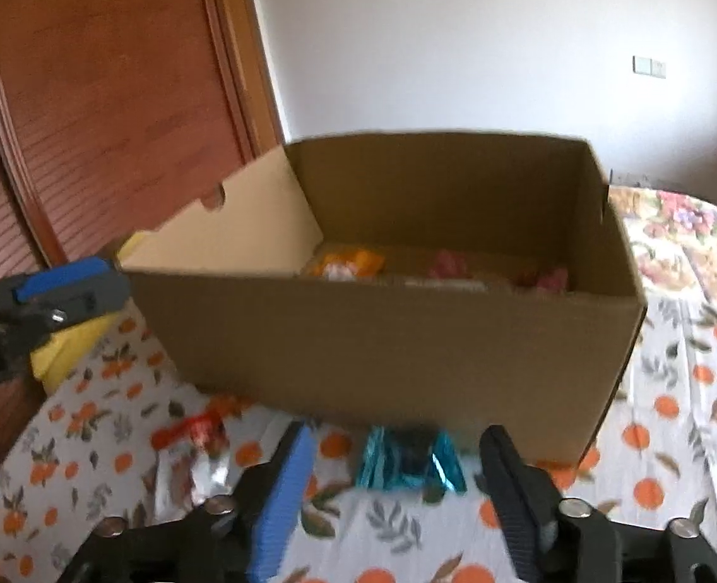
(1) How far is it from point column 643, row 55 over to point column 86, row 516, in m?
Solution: Somewhere around 2.173 metres.
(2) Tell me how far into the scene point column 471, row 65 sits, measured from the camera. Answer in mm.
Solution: Somewhere near 1586 millimetres.
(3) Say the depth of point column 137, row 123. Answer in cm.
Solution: 77.7 centimetres or so.
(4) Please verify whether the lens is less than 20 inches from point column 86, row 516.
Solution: yes
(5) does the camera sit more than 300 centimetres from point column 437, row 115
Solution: no
